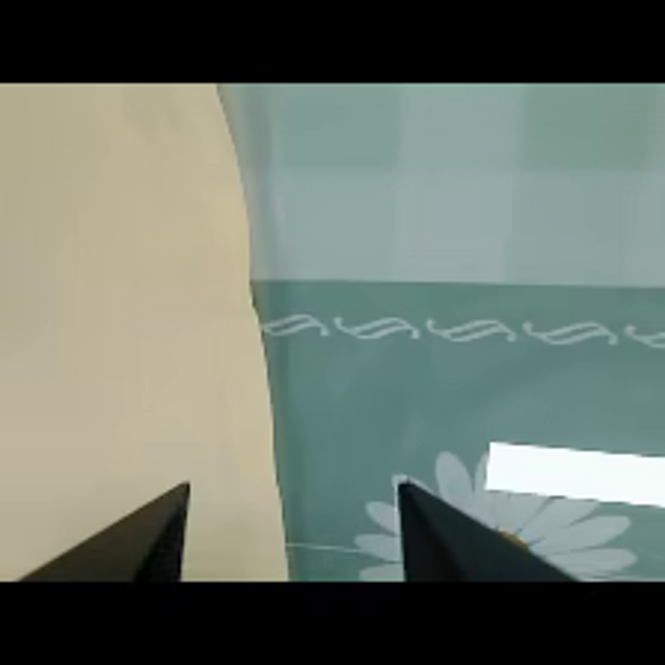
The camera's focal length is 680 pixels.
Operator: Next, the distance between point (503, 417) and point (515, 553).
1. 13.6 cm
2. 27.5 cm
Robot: 1
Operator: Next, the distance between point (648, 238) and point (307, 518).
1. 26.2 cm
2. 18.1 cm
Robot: 2
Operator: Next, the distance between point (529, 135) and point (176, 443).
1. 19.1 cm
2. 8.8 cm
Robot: 1
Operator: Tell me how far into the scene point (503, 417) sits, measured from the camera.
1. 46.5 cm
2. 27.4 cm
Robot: 2
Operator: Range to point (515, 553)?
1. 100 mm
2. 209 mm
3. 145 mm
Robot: 3
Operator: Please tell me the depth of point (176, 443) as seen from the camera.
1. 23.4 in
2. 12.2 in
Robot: 2
